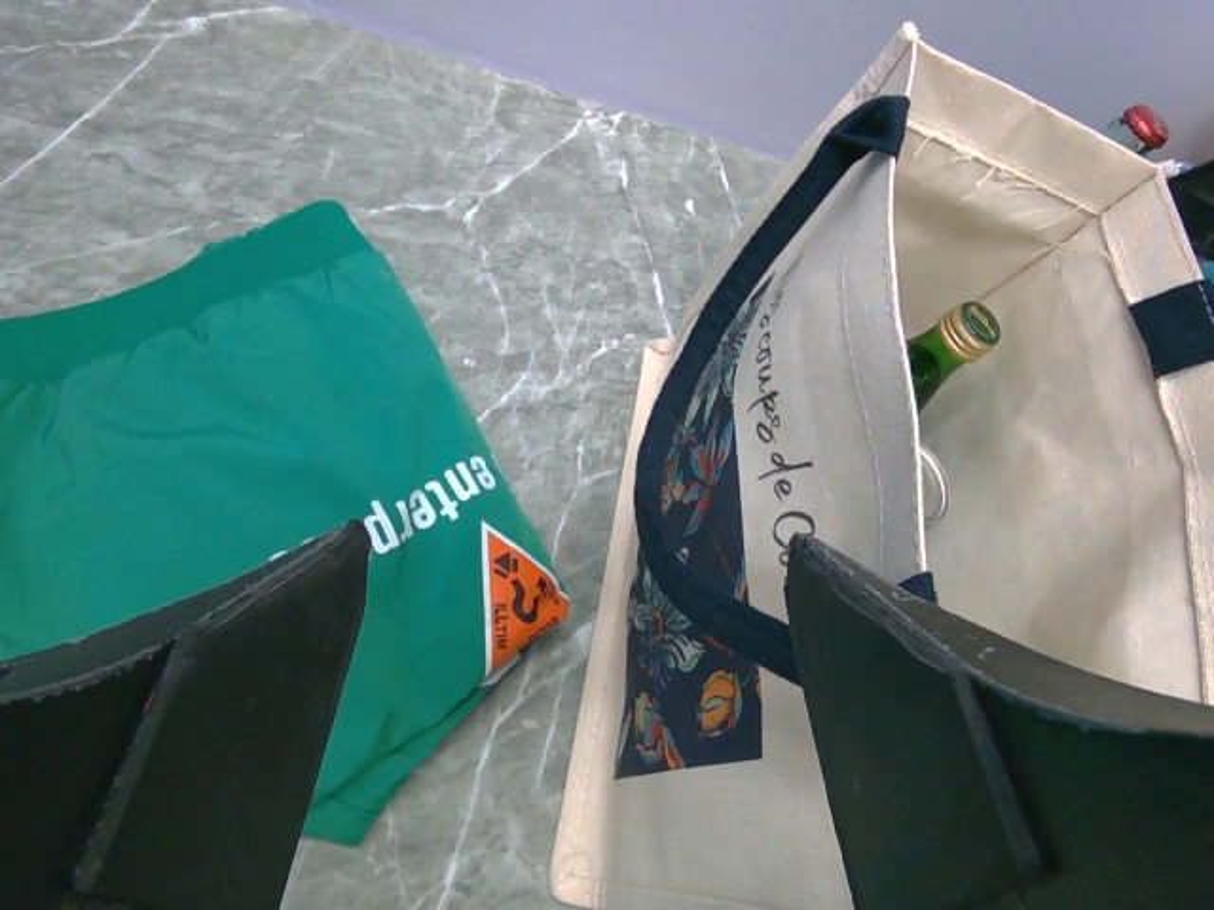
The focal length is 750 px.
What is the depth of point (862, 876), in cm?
10.6
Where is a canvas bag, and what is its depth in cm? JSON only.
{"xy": [1072, 440], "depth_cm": 34.4}
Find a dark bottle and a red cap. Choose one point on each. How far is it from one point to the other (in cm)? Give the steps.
Dark bottle: pixel (962, 336), depth: about 35.9 cm
Red cap: pixel (1152, 131), depth: about 40.6 cm
Difference across the image: about 17.7 cm
Depth difference = 40.6 - 35.9 = 4.7 cm
Straight-line distance = sqrt(difference across the image^2 + depth difference^2) = sqrt(17.7^2 + 4.7^2) = 18.3 cm
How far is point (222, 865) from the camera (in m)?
0.094
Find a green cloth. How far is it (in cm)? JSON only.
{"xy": [230, 408], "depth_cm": 33.8}
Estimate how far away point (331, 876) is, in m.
0.322
